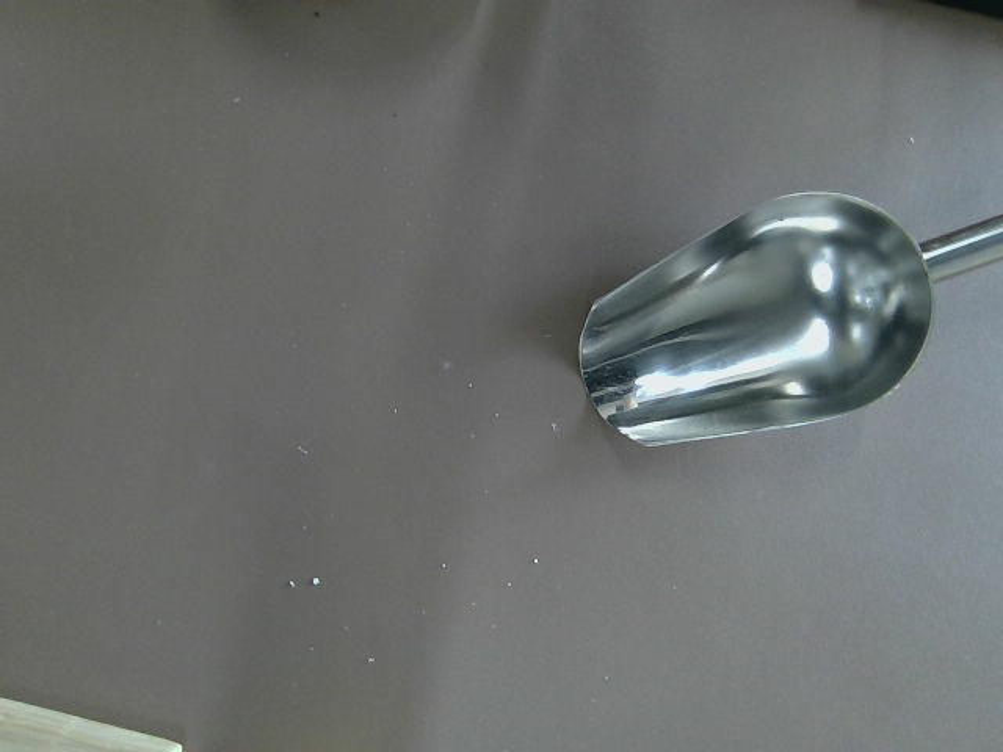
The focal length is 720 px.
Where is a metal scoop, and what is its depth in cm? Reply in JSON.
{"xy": [751, 323], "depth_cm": 32.0}
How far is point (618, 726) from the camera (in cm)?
33.1
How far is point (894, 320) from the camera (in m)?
0.317
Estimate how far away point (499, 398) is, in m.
0.343
